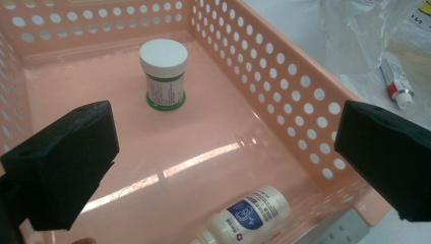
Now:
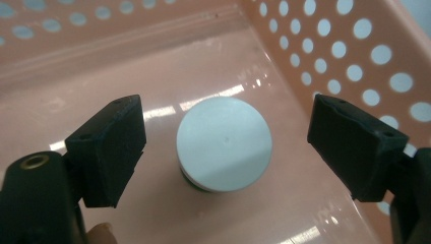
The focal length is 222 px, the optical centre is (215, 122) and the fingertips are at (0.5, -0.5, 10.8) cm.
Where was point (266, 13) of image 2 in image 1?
[200, 28]
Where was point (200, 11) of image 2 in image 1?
[163, 33]
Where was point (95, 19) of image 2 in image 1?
[88, 32]
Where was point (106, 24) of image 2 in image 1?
[94, 36]
